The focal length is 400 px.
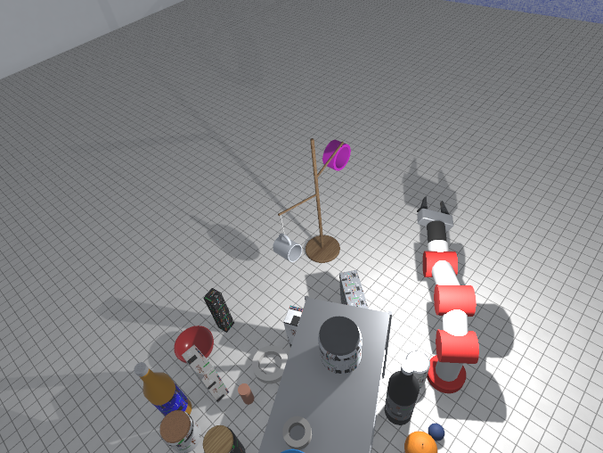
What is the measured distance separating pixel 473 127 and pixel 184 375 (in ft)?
5.684

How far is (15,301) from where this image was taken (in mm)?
1536

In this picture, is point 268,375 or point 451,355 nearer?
point 451,355

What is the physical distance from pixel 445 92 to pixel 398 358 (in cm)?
161.9

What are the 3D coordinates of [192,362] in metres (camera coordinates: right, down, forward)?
(-0.301, 0.376, 1.091)

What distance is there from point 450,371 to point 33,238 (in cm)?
179.2

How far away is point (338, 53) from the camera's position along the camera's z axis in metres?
2.723

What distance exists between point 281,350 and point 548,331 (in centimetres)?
83.1

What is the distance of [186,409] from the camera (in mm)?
1151

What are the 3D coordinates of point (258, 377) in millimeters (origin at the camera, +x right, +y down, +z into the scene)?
(-131, 462, 1209)

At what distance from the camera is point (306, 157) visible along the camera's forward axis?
6.481 feet

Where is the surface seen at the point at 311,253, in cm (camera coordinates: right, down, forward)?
(3.7, 10.5, 153.5)

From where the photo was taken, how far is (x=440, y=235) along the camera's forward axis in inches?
49.61

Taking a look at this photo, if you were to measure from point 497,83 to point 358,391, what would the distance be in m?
2.079

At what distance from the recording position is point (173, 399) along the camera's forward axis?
107.1 cm

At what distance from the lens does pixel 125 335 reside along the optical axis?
4.537 feet

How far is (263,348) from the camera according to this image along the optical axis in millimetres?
1274

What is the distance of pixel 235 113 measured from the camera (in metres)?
2.332

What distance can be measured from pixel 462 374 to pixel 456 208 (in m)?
0.721
